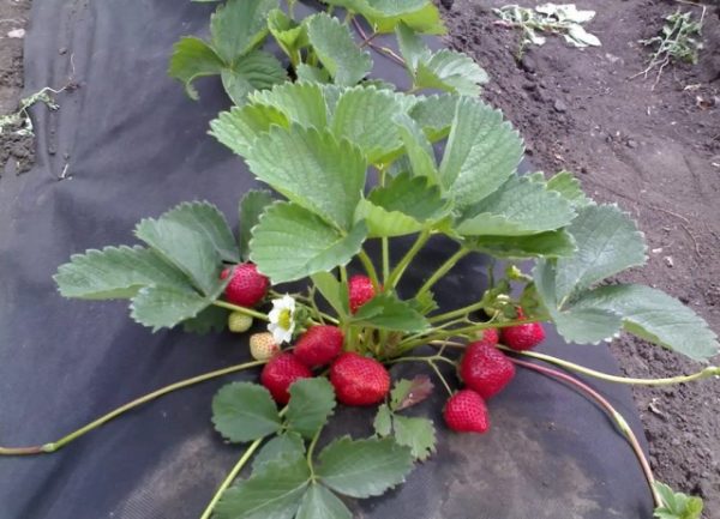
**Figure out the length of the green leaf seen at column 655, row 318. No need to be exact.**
Approx. 81 mm

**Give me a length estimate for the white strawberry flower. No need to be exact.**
Approx. 29 mm

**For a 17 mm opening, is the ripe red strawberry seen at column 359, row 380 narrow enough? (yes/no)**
No

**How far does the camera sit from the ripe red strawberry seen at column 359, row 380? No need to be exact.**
Approx. 669 mm

